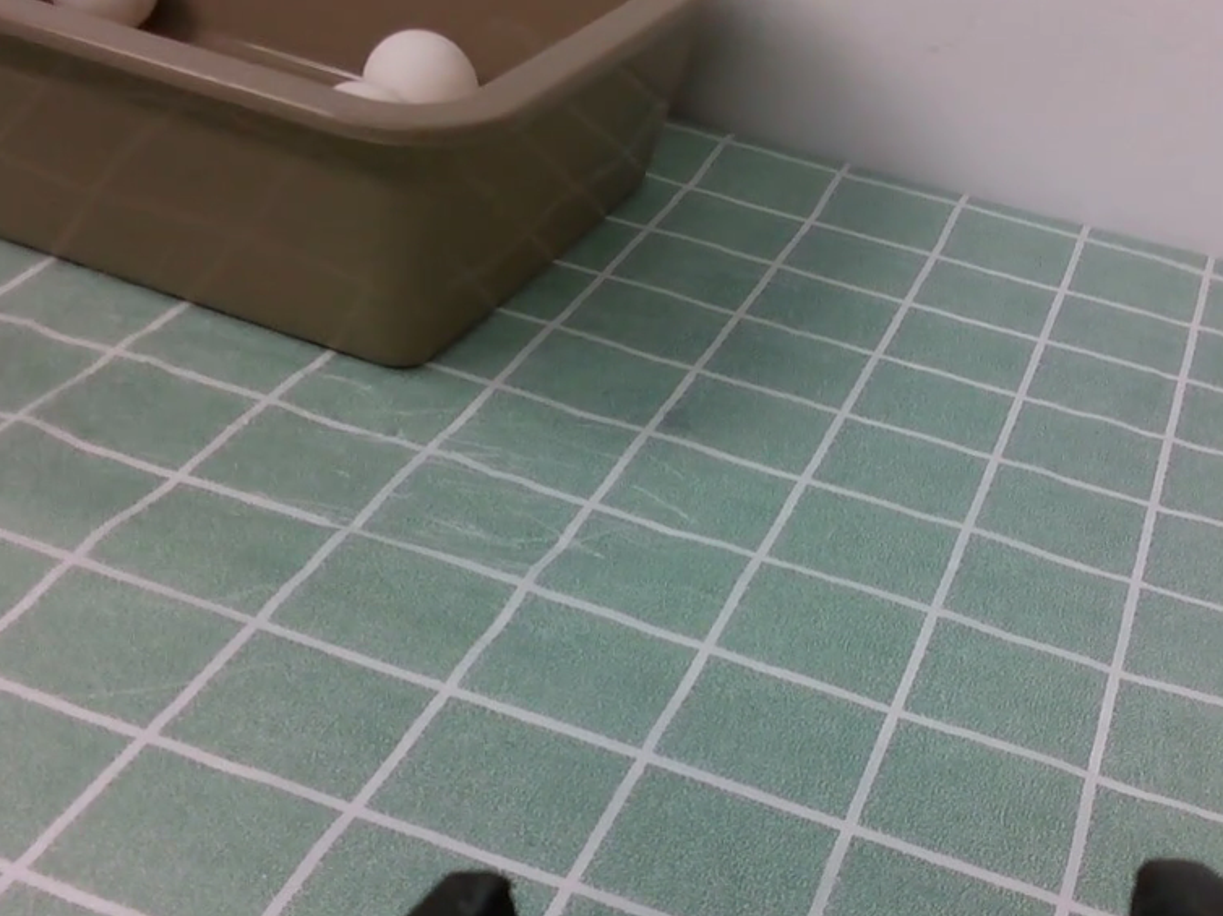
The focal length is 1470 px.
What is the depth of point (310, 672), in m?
0.33
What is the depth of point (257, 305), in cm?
42.6
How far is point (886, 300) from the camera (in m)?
0.50
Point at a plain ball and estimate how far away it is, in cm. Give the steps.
Location: (419, 67)
Opposite edges: (365, 66), (471, 66)
Apparent span = 471 - 365 = 106 px
True span ~ 3.6 cm
Depth = focal length * true span / apparent span = 1470 * 3.6 / 106 = 49.9 cm
